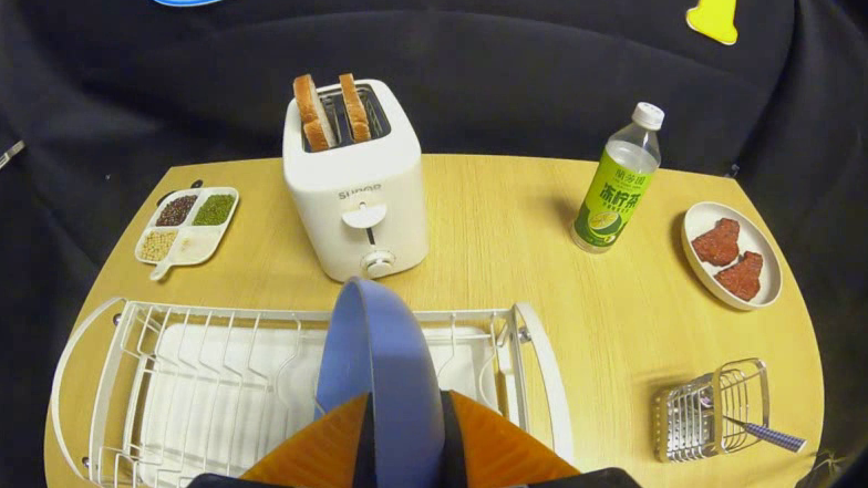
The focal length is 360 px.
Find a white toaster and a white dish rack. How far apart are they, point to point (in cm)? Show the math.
White toaster: pixel (357, 187), depth ≈ 29.3 cm
White dish rack: pixel (193, 391), depth ≈ 29.4 cm
Gap across the image ≈ 28.7 cm
Depth gap = 29.4 - 29.3 = 0.1 cm
Distance = √(gap across the image² + depth gap²) = √(28.7² + 0.1²) = 28.7 cm
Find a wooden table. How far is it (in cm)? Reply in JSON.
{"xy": [536, 237], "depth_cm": 46.0}
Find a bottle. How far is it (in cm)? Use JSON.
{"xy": [619, 182], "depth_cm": 33.4}
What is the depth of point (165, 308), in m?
0.298
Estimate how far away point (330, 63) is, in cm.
47.4
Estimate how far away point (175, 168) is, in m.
0.578
